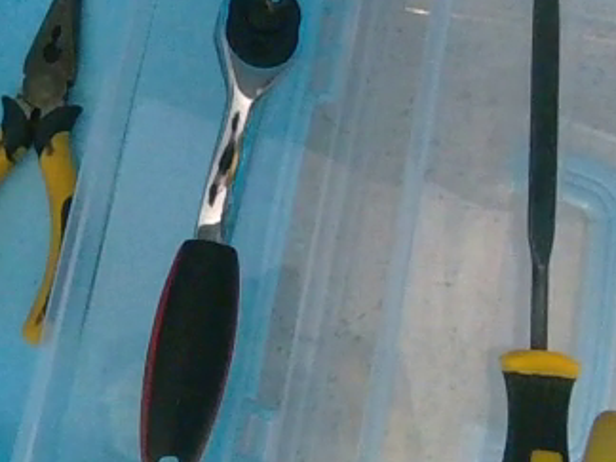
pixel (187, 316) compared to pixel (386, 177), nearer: pixel (187, 316)
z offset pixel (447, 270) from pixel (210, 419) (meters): 0.098
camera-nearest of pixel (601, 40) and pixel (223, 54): pixel (223, 54)
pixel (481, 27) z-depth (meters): 0.320
